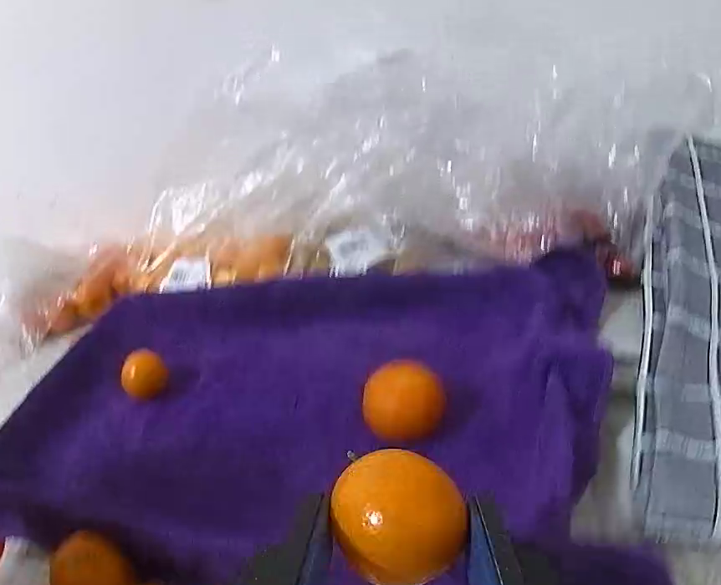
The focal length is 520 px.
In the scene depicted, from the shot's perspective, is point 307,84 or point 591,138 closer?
point 591,138

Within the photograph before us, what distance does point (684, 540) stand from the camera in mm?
152

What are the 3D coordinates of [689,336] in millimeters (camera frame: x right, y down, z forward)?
(170, 17, 230)

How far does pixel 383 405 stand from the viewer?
238mm

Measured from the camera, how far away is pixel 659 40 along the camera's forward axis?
38.0 centimetres

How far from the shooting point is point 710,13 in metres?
0.353

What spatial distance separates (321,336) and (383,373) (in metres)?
0.099

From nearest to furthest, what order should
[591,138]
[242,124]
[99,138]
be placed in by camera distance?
1. [591,138]
2. [242,124]
3. [99,138]

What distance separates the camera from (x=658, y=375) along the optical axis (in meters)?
0.222

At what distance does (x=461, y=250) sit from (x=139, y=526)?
0.270m

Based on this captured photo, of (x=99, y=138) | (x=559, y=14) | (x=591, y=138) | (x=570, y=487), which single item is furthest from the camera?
(x=99, y=138)

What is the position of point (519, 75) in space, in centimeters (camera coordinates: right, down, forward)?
(9.7, -14.0, 29.6)

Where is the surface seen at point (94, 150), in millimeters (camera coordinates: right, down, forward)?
(-293, -166, 506)

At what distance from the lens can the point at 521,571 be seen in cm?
7.9

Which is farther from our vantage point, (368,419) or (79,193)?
(79,193)

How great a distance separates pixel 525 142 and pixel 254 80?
0.264 meters

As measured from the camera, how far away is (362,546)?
0.099m

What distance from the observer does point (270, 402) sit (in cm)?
29.4

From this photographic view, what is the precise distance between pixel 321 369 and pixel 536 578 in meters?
0.240

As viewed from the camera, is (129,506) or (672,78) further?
(672,78)

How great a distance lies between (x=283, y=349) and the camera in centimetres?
33.8

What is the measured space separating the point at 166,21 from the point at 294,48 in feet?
0.446

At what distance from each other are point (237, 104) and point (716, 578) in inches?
19.62
